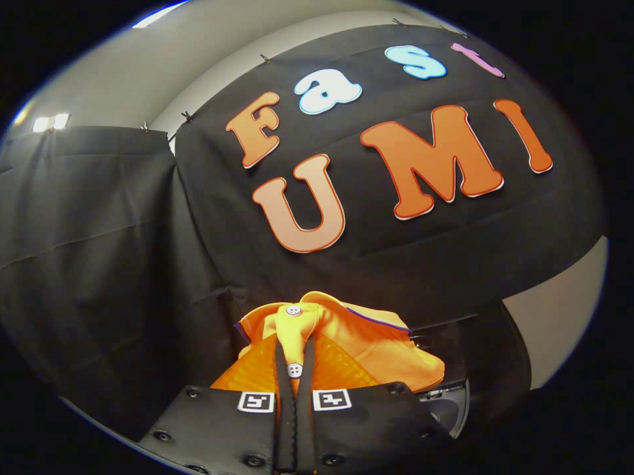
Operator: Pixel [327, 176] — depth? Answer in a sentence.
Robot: The z-distance from the camera to pixel [327, 176] is 27.5in.
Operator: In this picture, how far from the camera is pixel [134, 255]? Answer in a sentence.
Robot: The distance between the lens and pixel [134, 255] is 23.8in.
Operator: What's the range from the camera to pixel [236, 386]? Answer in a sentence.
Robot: The distance between the camera and pixel [236, 386] comes out to 2.8in.
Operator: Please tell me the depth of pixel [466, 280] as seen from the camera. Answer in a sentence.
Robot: The distance between the lens and pixel [466, 280] is 22.2in.
